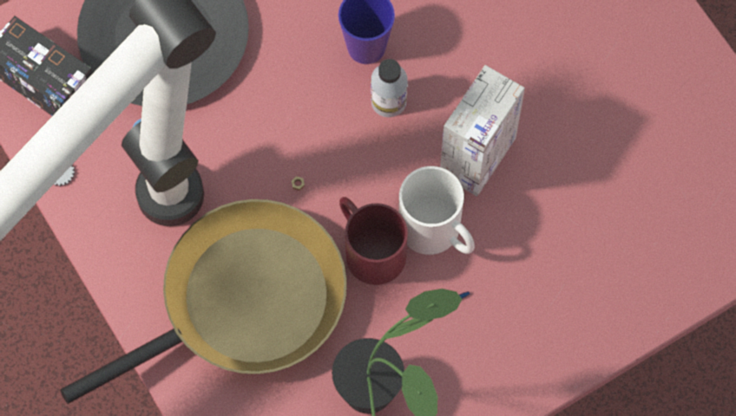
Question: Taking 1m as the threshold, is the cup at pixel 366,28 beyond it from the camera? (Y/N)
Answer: Y

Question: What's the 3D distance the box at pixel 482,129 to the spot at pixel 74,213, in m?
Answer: 0.57

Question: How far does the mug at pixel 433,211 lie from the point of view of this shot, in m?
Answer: 2.80

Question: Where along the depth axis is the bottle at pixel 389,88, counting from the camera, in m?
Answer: 2.78

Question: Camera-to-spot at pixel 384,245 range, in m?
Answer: 2.79

